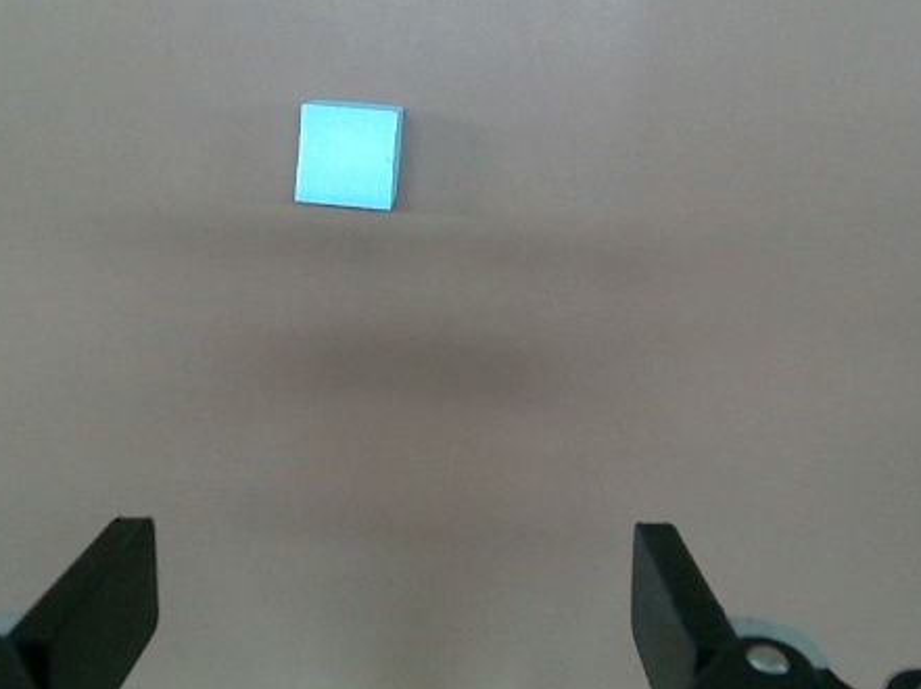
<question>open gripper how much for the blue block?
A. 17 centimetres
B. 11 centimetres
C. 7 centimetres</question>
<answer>C. 7 centimetres</answer>
